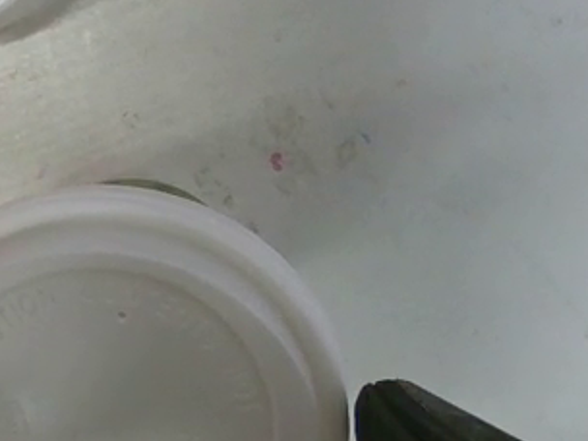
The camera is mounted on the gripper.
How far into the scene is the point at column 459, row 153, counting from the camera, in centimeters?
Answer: I'd say 26.2 centimetres.
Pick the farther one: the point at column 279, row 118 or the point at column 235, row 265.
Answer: The point at column 279, row 118 is further.
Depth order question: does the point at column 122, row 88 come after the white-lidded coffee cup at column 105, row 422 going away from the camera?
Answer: yes
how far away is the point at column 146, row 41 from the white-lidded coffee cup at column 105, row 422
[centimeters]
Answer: Around 13.5 centimetres, point to point.
